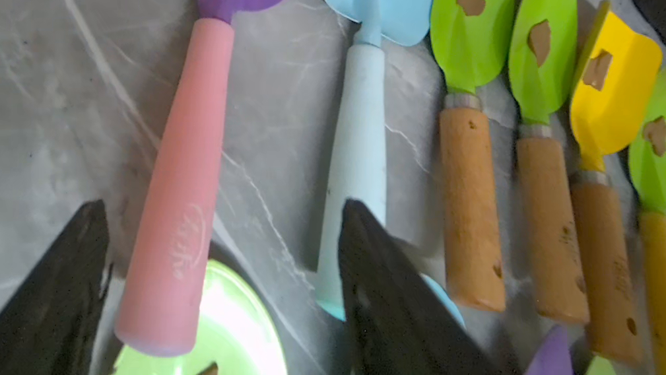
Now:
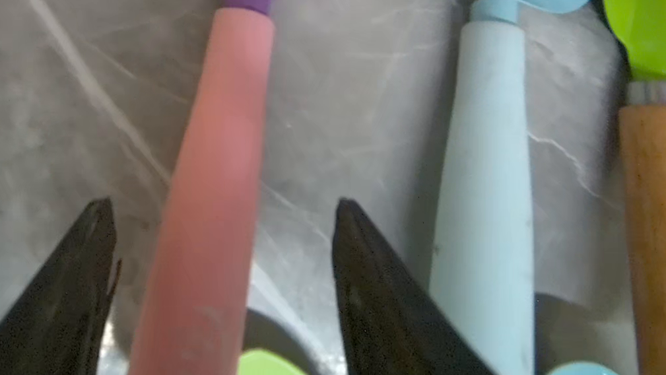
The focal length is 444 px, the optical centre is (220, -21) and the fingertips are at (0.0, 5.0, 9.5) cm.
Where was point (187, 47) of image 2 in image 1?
[171, 45]
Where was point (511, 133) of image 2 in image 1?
[375, 118]
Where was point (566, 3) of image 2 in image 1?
[409, 40]
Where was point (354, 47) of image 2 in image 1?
[281, 56]
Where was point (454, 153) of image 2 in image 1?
[341, 129]
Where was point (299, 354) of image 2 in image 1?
[234, 270]
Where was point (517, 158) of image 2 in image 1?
[378, 132]
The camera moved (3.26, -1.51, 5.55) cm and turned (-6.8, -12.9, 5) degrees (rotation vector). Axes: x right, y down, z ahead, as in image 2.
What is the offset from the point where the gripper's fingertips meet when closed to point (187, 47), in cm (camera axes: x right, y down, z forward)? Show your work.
In image 1: (171, 45)
Lens distortion: small
Corrected for the turn = (171, 45) rotated by (6.8, 12.9, -5) degrees = (275, -9)
Parallax in x = 275 − 187 = 88 px
Pixels from centre = 275 − 220 = 55 px
Depth = (focal length × move right − pixels from centre × move ahead) / parallax = (444 × 3.26 − 55 × 5.55) / 88 = (1447.44 − 305.25) / 88 = 1142.19 / 88 = 13.0 cm
Right of the camera = (x − centre x) × depth / focal length = (187 − 220) × 13.0 / 444 = -1.0 cm
Down from the camera = (y − centre y) × depth / focal length = (47 − (-21)) × 13.0 / 444 = 2.0 cm
Offset = (right, down, depth) − fingertips = (-1.0, 2.0, 13.0) − (0.0, 5.0, 9.5) = (-1.0, -3.0, 3.5) cm
Between the fingers? no
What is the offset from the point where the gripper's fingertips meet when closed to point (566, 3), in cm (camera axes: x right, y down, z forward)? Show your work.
In image 1: (409, 40)
Lens distortion: small, but non-square pixels can throw off triangulation
Estimated depth ≈ 15.0 cm
Right of the camera = (x − centre x) × depth / focal length = (566 − 220) × 15.0 / 444 = 11.7 cm
Down from the camera = (y − centre y) × depth / focal length = (3 − (-21)) × 15.0 / 444 = 0.8 cm
Offset = (right, down, depth) − fingertips = (11.7, 0.8, 15.0) − (0.0, 5.0, 9.5) = (11.7, -4.2, 5.5) cm
Between the fingers? no
